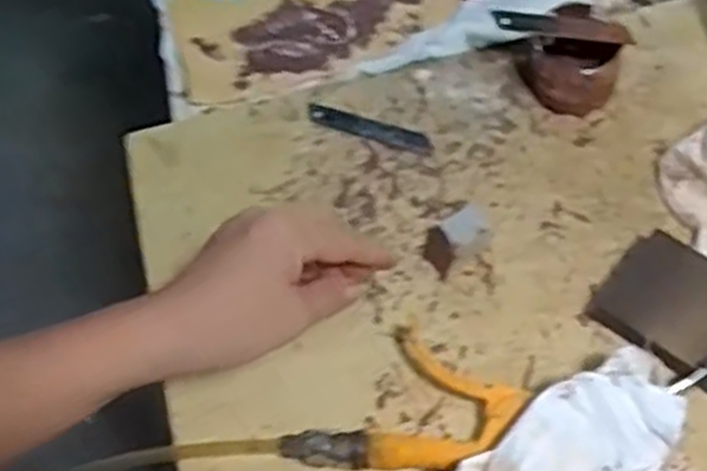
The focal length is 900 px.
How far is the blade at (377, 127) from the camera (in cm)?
66.3
